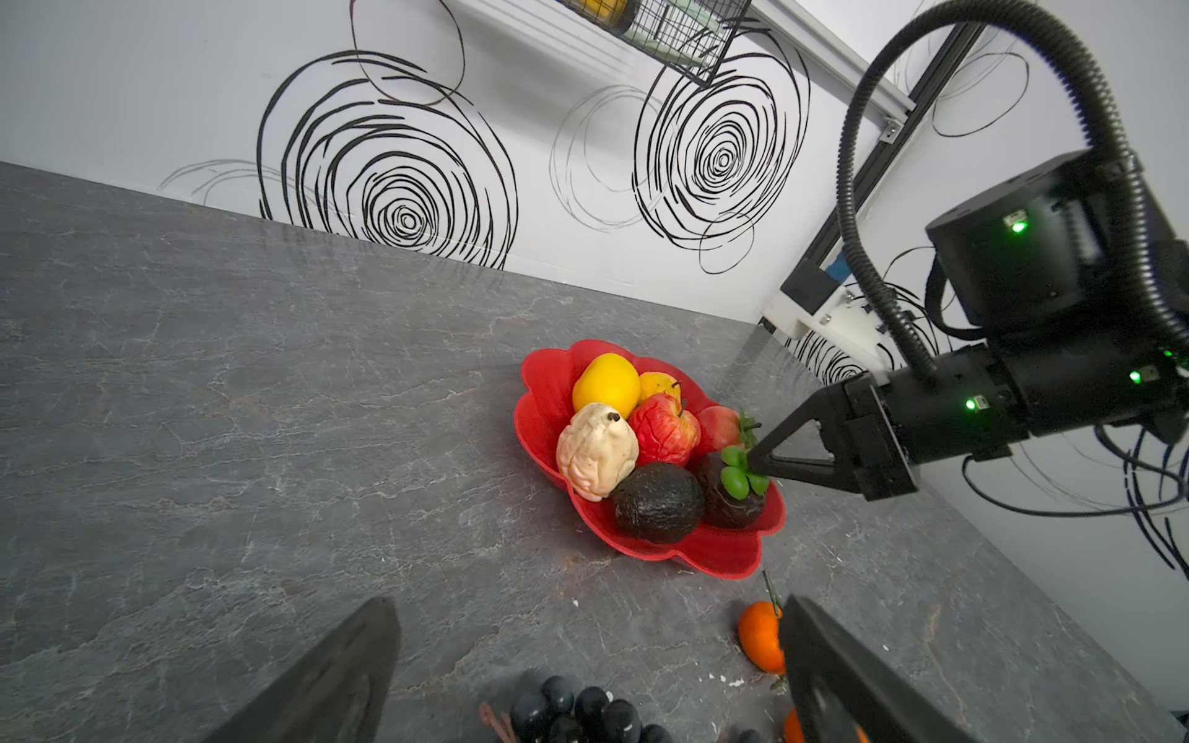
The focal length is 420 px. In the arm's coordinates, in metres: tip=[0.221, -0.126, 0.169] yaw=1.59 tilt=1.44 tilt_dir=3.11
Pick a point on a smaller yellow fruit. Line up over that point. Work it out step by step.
Smaller yellow fruit: at (658, 382)
Spot straight below the gripper: below the image
Offset right in the image: about 0.124 m
Offset up in the image: about 0.297 m
Image right, in the arm's axes = (cos(yaw), sin(yaw)) = (cos(1.59), sin(1.59)) = (-0.019, 1.000)
Image up, in the arm's axes = (-sin(yaw), cos(yaw)) = (-1.000, -0.019)
Move = offset right * image right + offset up * image up = 0.124 * (-0.019, 1.000) + 0.297 * (-1.000, -0.019) = (-0.299, 0.118) m
Target = tip + move = (0.221, -0.126) + (-0.299, 0.118) = (-0.078, -0.008) m
Distance to move = sqrt((-0.299)^2 + 0.118^2) = 0.321 m
Lined up before the move (within 0.02 m)? 0.321 >= 0.02, so no
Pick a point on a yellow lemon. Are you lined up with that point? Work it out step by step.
Yellow lemon: at (609, 382)
Spot straight below the gripper: below the image
Offset right in the image: about 0.066 m
Offset up in the image: about 0.263 m
Image right, in the arm's axes = (cos(yaw), sin(yaw)) = (cos(1.59), sin(1.59)) = (-0.019, 1.000)
Image up, in the arm's axes = (-sin(yaw), cos(yaw)) = (-1.000, -0.019)
Move = offset right * image right + offset up * image up = 0.066 * (-0.019, 1.000) + 0.263 * (-1.000, -0.019) = (-0.264, 0.061) m
Target = tip + move = (0.221, -0.126) + (-0.264, 0.061) = (-0.043, -0.065) m
Distance to move = sqrt((-0.264)^2 + 0.061^2) = 0.271 m
Lined up (within 0.02 m)? 0.271 >= 0.02, so no
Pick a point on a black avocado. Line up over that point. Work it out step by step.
Black avocado: at (658, 499)
Spot straight below the gripper: below the image
Offset right in the image: about 0.104 m
Offset up in the image: about 0.156 m
Image right, in the arm's axes = (cos(yaw), sin(yaw)) = (cos(1.59), sin(1.59)) = (-0.019, 1.000)
Image up, in the arm's axes = (-sin(yaw), cos(yaw)) = (-1.000, -0.019)
Move = offset right * image right + offset up * image up = 0.104 * (-0.019, 1.000) + 0.156 * (-1.000, -0.019) = (-0.158, 0.101) m
Target = tip + move = (0.221, -0.126) + (-0.158, 0.101) = (0.063, -0.025) m
Distance to move = sqrt((-0.158)^2 + 0.101^2) = 0.188 m
Lined up before the move (within 0.02 m)? 0.188 >= 0.02, so no
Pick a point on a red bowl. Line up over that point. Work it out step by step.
Red bowl: at (716, 550)
Spot straight below the gripper: below the image
Offset right in the image: about 0.163 m
Offset up in the image: about 0.143 m
Image right, in the arm's axes = (cos(yaw), sin(yaw)) = (cos(1.59), sin(1.59)) = (-0.019, 1.000)
Image up, in the arm's axes = (-sin(yaw), cos(yaw)) = (-1.000, -0.019)
Move = offset right * image right + offset up * image up = 0.163 * (-0.019, 1.000) + 0.143 * (-1.000, -0.019) = (-0.146, 0.160) m
Target = tip + move = (0.221, -0.126) + (-0.146, 0.160) = (0.075, 0.034) m
Distance to move = sqrt((-0.146)^2 + 0.160^2) = 0.217 m
Lined up before the move (within 0.02 m)? 0.217 >= 0.02, so no
